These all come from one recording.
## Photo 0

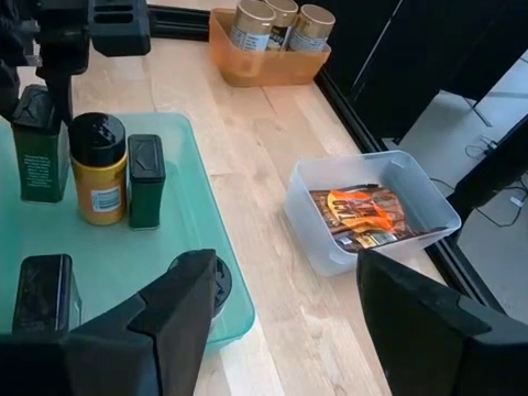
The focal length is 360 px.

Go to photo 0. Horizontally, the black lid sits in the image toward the left.
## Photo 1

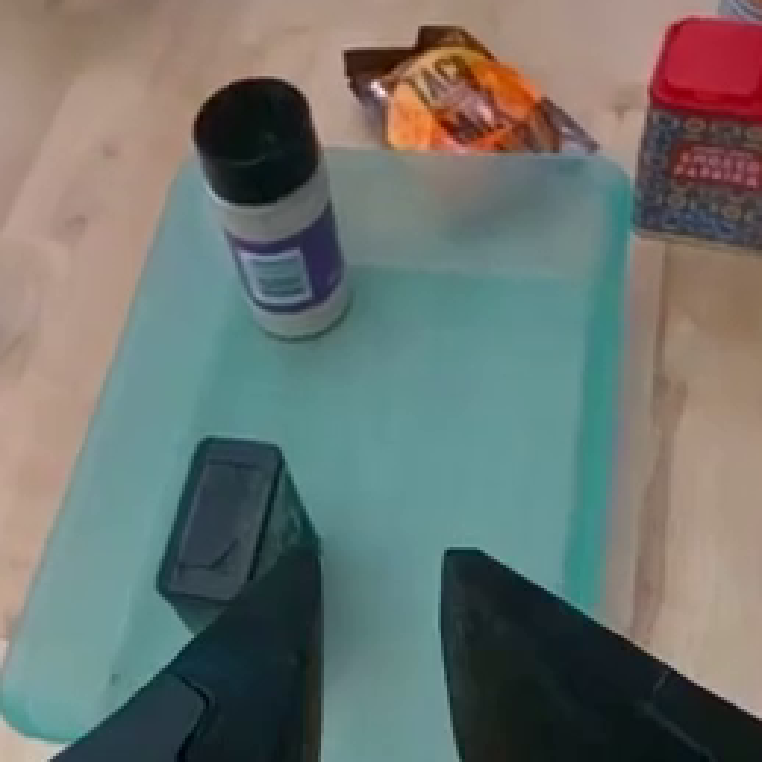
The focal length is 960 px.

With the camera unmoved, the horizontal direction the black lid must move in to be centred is right.
